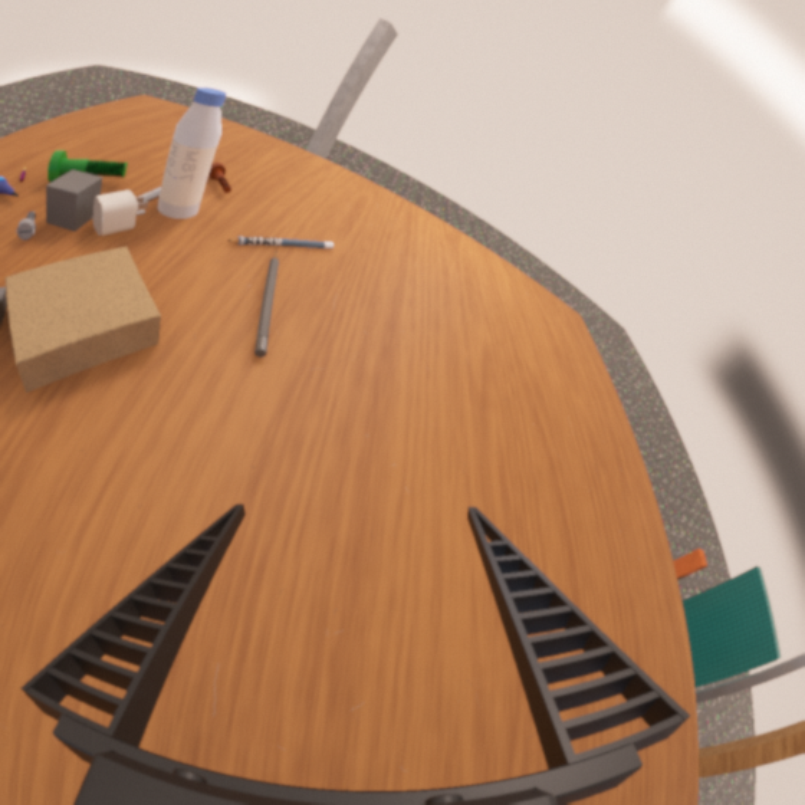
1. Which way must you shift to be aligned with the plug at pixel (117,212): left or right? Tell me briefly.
Left, judging by the image.
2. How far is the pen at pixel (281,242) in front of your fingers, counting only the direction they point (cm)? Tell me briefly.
The pen at pixel (281,242): 29.1 cm.
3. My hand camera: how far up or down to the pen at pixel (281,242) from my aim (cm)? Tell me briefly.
13.3 cm up in the tool frame.
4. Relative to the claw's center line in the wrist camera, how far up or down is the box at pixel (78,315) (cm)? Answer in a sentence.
I'd say 7.6 cm up.
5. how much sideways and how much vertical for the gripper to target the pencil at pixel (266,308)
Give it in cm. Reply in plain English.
8.5 cm to the left and 6.5 cm up in the end effector's frame.
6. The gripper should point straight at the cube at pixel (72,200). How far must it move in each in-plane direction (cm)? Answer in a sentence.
You'd go 26.3 cm to the left and 18.3 cm up.
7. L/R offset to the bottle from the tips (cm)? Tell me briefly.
Estimate: 17.0 cm to the left.
